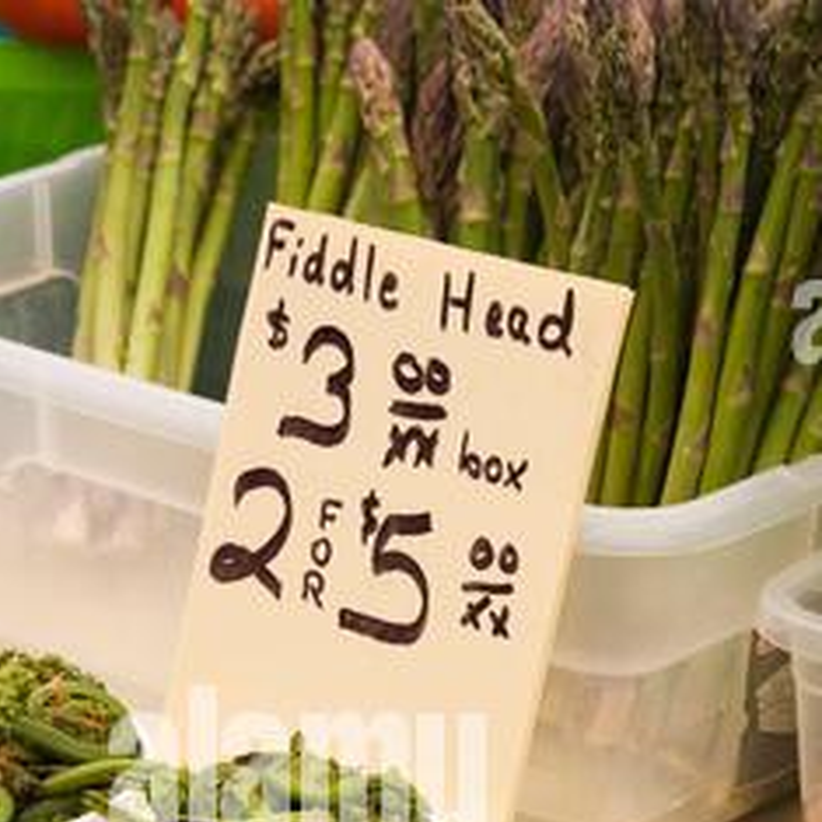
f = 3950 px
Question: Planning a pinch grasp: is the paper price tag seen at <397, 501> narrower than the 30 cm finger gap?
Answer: Yes

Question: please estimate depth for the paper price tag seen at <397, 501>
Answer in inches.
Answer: The depth is 50.8 in.

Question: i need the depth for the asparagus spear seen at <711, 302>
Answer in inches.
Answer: About 53.7 in from the camera.

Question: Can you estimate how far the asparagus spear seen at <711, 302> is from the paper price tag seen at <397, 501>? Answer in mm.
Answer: 153 mm

